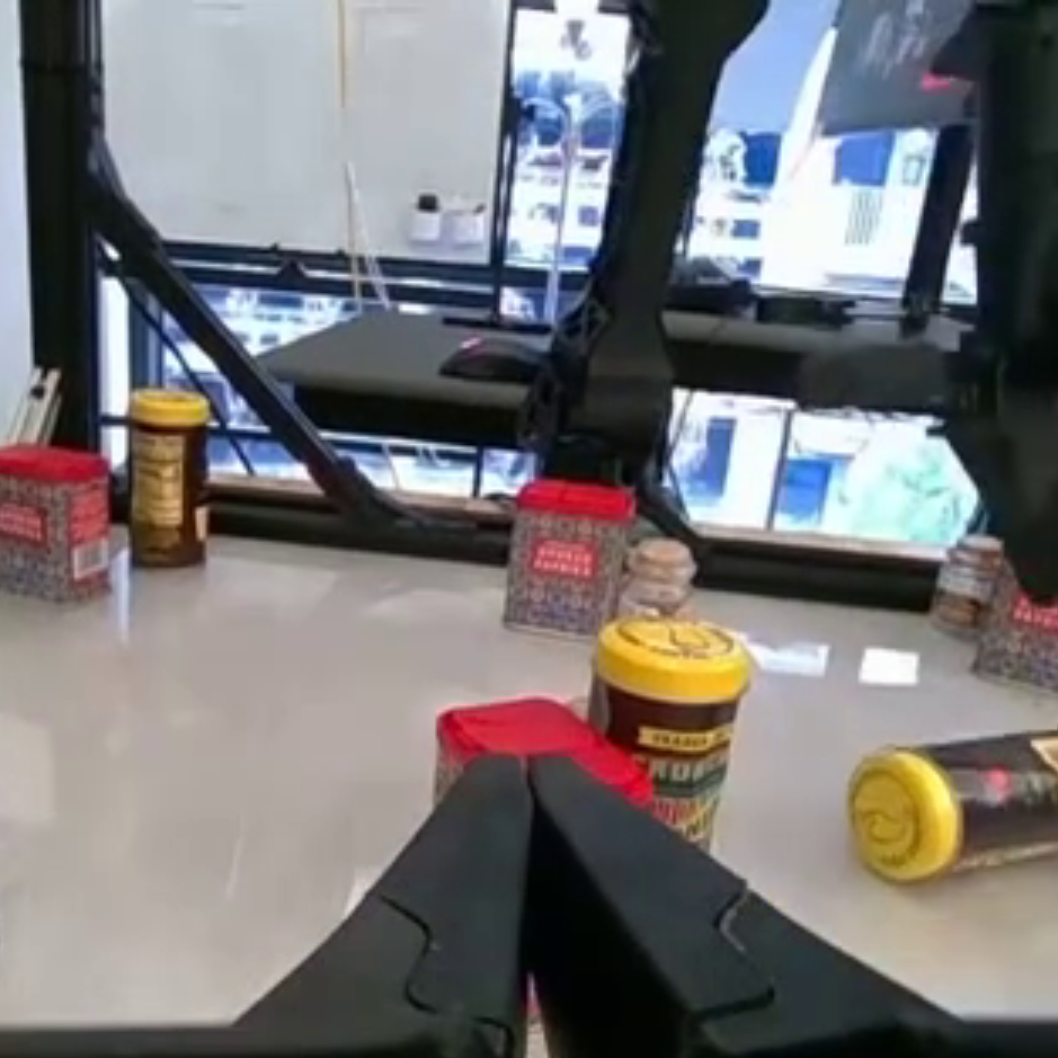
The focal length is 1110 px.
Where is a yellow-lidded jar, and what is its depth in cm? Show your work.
Position in the image: (674, 670)
Edge pixels: (589, 706), (727, 739)
Apparent size = √((727 − 589)² + (739 − 706)²) = 142 px
Actual size ≈ 4.4 cm
Distance = focal length × actual size / apparent size = 1110 × 4.4 / 142 = 34.4 cm
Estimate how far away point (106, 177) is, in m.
0.706
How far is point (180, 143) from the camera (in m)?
3.365
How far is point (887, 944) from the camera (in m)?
0.390
